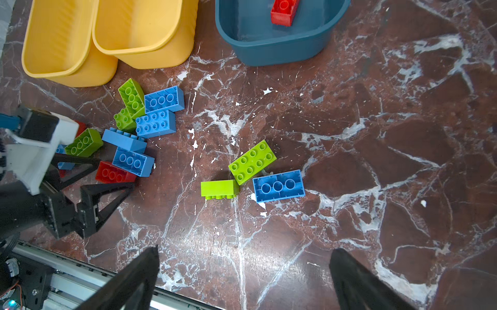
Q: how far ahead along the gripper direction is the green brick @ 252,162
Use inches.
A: 6.1 in or so.
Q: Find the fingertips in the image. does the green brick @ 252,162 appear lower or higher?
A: The green brick @ 252,162 is higher in the image.
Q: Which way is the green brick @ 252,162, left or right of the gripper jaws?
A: Right, no doubt.
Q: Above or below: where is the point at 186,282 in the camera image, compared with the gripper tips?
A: In the camera image, the point at 186,282 is below the gripper tips.
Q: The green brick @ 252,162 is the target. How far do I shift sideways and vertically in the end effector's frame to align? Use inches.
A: It's 0.7 in to the right and 1.2 in down in the gripper's frame.
